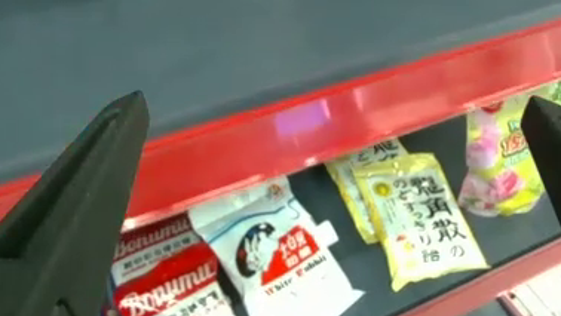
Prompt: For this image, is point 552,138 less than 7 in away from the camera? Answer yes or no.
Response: Yes.

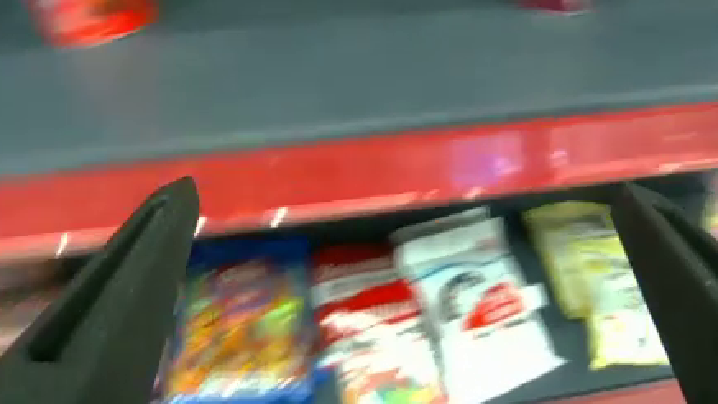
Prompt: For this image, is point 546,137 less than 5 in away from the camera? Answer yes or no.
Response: No.

